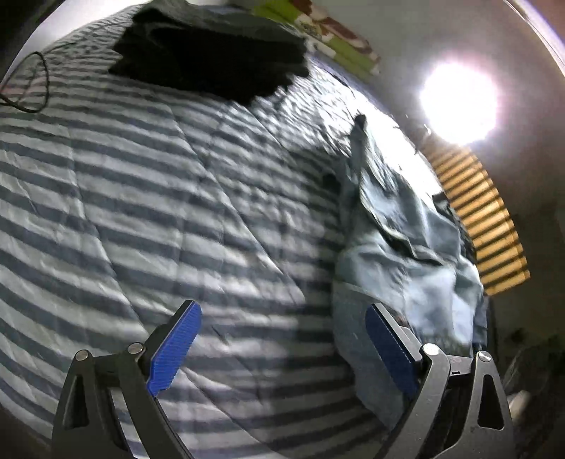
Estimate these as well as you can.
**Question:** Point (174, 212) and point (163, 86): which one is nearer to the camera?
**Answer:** Point (174, 212).

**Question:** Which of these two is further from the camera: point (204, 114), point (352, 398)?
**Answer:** Point (204, 114).

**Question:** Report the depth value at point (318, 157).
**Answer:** 0.269 metres.

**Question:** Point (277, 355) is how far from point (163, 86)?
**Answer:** 0.291 metres.

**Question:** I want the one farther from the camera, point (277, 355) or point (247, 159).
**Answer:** Point (247, 159).

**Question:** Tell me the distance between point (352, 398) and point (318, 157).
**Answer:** 0.277 metres.

